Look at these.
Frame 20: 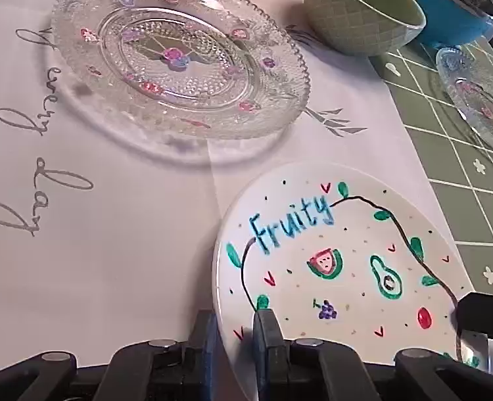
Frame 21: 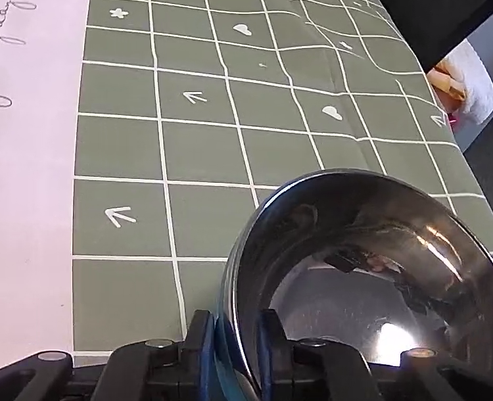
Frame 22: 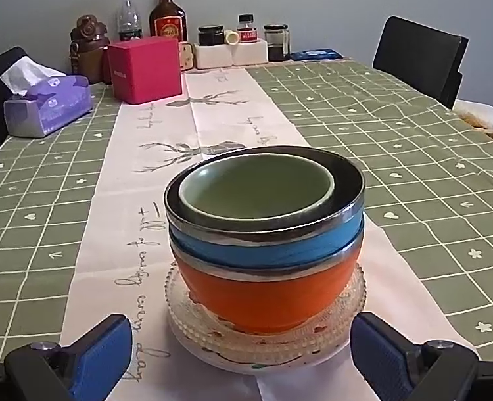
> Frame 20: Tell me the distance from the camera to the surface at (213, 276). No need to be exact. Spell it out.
Eighteen centimetres.
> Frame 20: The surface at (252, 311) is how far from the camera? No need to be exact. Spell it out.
Eighteen centimetres.
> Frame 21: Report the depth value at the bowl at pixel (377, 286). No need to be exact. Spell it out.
Twenty centimetres.
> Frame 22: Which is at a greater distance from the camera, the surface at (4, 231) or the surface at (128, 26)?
The surface at (128, 26).
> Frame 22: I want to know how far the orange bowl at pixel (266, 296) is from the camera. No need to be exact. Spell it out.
Twenty-eight centimetres.
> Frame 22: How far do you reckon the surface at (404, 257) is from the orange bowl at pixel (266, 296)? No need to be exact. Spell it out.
Twenty centimetres.
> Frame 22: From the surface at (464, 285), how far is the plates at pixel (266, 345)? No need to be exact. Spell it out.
Nineteen centimetres.
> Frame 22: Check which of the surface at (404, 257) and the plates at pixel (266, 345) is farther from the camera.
The surface at (404, 257).
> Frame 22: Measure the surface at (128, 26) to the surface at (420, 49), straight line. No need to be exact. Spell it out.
Seventy-four centimetres.
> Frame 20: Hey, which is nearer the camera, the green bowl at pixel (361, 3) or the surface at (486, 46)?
The green bowl at pixel (361, 3).
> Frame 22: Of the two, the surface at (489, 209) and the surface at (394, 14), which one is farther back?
The surface at (394, 14).
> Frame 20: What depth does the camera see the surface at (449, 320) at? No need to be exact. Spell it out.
Twenty-two centimetres.
